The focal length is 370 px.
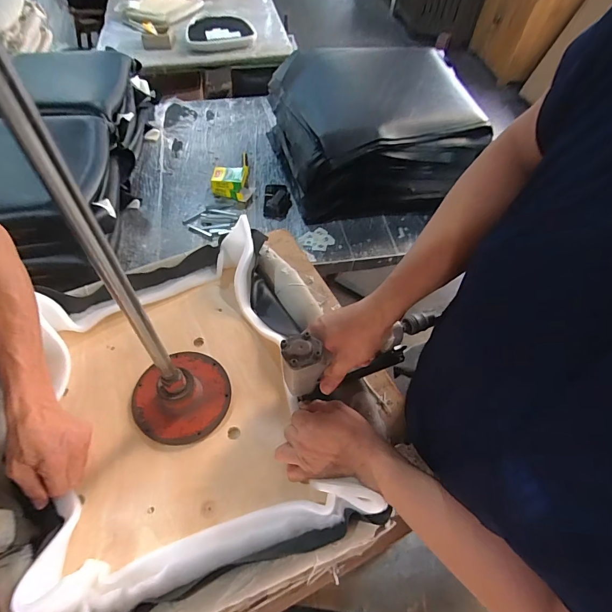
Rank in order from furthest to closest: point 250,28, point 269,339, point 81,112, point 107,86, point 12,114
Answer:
point 250,28 > point 107,86 > point 81,112 > point 269,339 > point 12,114

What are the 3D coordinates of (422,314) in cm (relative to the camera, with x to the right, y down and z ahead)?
(16.2, 1.3, 52.2)

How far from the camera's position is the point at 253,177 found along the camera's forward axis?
1.389 meters

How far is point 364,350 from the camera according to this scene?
0.442 m

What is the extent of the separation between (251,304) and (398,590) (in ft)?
3.507

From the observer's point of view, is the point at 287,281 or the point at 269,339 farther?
the point at 287,281

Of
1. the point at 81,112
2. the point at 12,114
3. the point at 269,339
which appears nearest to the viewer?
the point at 12,114

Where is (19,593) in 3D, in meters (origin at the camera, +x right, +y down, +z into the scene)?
(-0.281, 0.283, 0.329)

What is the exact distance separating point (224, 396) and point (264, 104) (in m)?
1.534

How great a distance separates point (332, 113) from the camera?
1.195 m

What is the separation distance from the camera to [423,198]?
1.288m

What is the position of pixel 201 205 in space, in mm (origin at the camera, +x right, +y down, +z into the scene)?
(-372, -352, 1294)

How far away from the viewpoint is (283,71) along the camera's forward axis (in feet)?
4.281

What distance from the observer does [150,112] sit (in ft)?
5.029

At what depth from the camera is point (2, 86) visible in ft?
0.635

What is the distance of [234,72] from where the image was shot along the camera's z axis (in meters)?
1.769

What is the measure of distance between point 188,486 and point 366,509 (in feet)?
0.776

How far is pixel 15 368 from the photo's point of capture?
1.393 ft

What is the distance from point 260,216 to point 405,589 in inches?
51.07

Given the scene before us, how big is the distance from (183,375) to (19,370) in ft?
0.644

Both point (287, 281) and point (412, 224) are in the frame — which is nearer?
point (287, 281)

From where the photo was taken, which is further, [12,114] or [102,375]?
[102,375]

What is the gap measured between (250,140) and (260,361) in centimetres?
124.9
